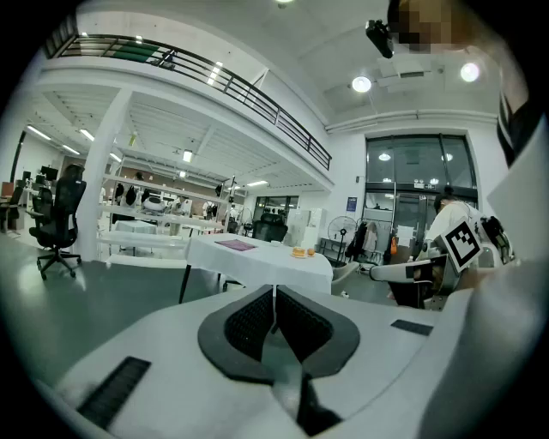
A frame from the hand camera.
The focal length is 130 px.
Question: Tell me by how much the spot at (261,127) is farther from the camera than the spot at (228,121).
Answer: approx. 0.38 metres

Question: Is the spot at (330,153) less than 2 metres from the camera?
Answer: no

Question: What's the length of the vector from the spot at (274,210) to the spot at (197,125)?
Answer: approx. 4.45 metres

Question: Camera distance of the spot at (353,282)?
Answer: approx. 2.57 metres

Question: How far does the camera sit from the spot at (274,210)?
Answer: approx. 5.97 metres

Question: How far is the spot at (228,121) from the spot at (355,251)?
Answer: approx. 4.52 metres

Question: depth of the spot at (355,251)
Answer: approx. 3.50 metres

